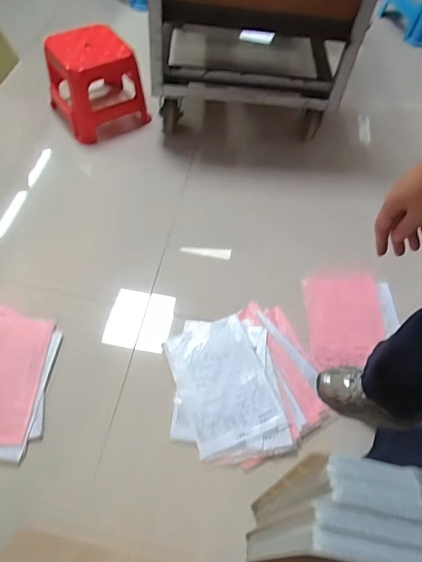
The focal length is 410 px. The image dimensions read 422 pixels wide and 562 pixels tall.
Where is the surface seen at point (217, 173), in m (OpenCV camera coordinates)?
(0.024, -0.399, 1.499)

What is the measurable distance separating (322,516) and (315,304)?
2.399 feet

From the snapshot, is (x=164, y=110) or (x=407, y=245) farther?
(x=164, y=110)

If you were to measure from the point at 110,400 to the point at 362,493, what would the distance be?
74.1 centimetres

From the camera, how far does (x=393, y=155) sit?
1649 millimetres

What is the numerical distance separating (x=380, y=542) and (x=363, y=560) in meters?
0.03

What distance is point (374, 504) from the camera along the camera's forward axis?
1.441ft

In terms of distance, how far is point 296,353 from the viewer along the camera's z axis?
3.457 ft

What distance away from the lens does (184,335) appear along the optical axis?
3.461 feet

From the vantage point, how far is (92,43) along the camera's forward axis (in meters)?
1.29

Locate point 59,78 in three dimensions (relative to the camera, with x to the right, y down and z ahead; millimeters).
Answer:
(-511, -684, 1372)

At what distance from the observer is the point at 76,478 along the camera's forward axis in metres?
0.86

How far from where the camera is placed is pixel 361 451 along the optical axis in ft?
3.02

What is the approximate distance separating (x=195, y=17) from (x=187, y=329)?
2.787ft

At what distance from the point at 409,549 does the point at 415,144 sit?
1.63 metres

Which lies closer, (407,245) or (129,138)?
(407,245)

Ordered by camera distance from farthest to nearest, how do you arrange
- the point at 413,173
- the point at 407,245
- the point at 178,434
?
the point at 178,434
the point at 407,245
the point at 413,173

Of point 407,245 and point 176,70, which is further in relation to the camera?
point 176,70

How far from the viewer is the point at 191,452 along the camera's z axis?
35.83 inches

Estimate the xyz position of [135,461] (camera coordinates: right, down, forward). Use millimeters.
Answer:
(-165, 394, 885)

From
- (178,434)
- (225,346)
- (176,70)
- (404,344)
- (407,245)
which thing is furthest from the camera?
(176,70)

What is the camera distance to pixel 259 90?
4.344ft

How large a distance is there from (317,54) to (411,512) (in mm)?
1313
